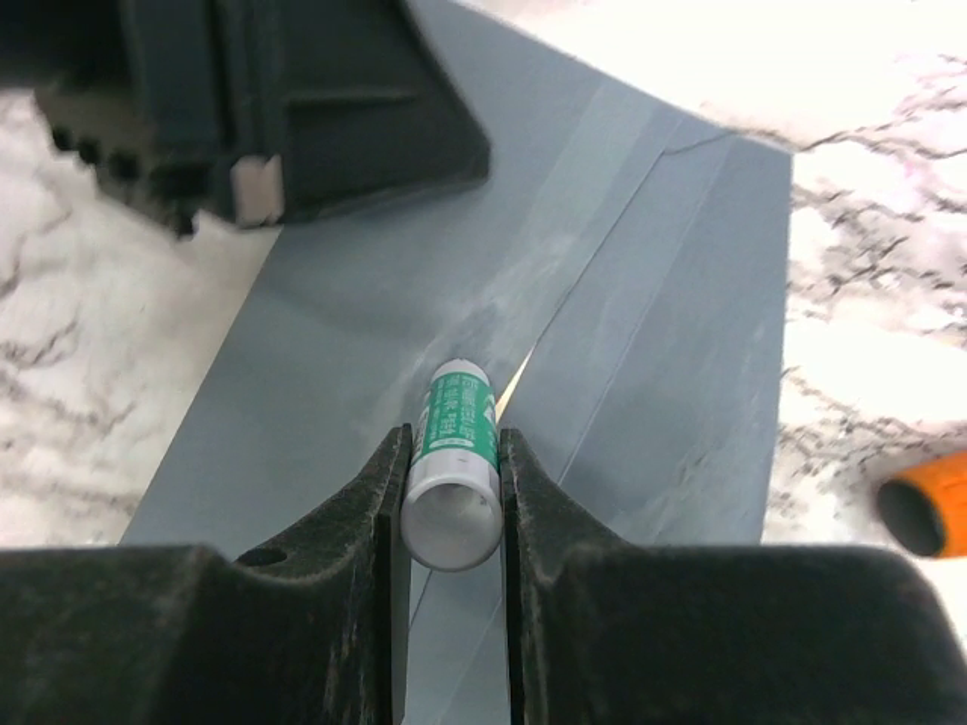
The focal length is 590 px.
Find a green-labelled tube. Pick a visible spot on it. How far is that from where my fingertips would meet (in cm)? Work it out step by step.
Where the fingertips would meet: pixel (464, 444), depth ≈ 14.9 cm
Green-labelled tube: pixel (457, 413), depth ≈ 14.1 cm
Forward = object depth - fingertip depth = 14.1 - 14.9 = -0.8 cm
Right of the fingertips ≈ -0.2 cm
Down from the fingertips ≈ -0.8 cm
Distance = sqrt(forward^2 + right^2 + down^2) = sqrt((-0.8)^2 + (-0.2)^2 + (-0.8)^2) = 1.1 cm
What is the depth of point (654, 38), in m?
0.18
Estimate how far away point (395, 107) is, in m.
0.14
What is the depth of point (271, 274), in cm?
18.3
